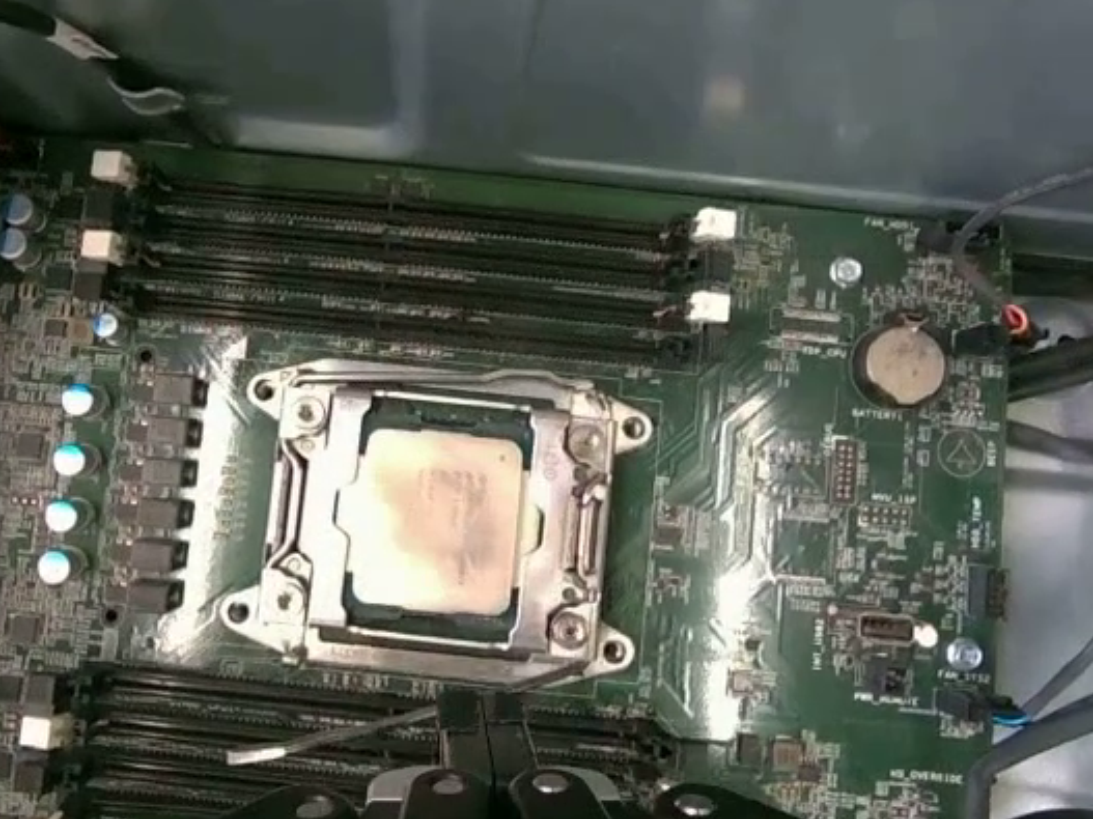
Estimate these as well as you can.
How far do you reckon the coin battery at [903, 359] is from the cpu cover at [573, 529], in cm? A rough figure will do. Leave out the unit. 9
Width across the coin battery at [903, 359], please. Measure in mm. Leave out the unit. 24
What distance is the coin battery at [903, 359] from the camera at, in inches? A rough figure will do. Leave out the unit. 8
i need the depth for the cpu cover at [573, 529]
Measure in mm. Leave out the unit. 201
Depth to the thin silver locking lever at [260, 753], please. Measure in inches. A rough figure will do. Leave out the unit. 8
